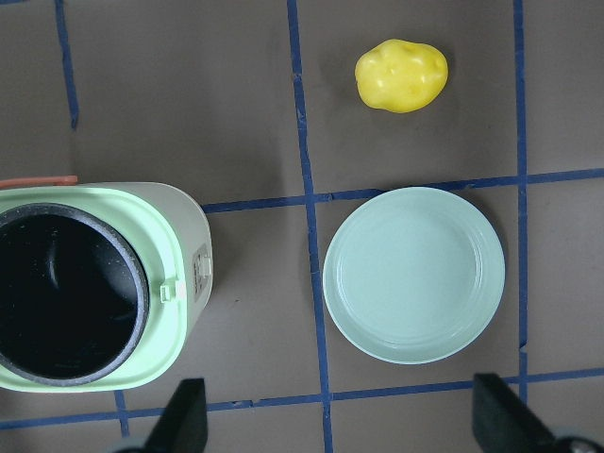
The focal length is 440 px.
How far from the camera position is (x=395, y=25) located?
1.503ft

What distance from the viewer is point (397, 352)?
501 millimetres

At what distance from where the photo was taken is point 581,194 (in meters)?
0.488

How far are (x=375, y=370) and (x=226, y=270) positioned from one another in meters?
0.213

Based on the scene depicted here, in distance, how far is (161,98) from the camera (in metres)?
0.468

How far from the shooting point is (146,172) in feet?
1.576

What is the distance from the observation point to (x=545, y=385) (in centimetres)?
52.5

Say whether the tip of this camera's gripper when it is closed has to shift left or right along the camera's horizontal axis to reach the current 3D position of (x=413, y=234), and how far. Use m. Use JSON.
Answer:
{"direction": "right", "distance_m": 0.107}

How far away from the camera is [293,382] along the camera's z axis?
52.2cm

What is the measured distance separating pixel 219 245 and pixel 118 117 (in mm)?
176

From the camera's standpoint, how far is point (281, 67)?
1.523 ft

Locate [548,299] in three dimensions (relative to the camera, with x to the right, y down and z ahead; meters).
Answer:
(0.281, 0.089, 0.508)

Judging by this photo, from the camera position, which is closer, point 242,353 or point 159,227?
point 159,227

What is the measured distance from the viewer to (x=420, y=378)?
0.522 meters

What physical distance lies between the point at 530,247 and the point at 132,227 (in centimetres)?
42.4

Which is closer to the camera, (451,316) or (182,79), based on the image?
(182,79)

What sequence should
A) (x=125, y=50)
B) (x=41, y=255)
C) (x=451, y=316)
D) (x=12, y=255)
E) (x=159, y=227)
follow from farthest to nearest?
(x=451, y=316) → (x=125, y=50) → (x=41, y=255) → (x=12, y=255) → (x=159, y=227)

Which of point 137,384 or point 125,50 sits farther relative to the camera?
point 125,50

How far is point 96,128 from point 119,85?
0.053m

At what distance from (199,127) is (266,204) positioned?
0.110 meters

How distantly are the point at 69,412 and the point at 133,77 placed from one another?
0.402 metres

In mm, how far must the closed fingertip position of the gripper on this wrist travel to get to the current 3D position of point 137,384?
236

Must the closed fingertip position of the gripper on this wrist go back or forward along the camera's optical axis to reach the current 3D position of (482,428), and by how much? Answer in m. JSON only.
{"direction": "back", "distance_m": 0.021}

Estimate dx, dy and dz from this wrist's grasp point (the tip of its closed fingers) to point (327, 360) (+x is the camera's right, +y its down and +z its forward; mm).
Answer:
(12, 103, 358)

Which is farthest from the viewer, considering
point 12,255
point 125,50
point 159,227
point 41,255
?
point 125,50

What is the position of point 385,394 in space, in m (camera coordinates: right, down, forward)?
(0.094, 0.207, 0.526)

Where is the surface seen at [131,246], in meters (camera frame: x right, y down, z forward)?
(-0.126, 0.017, 0.312)
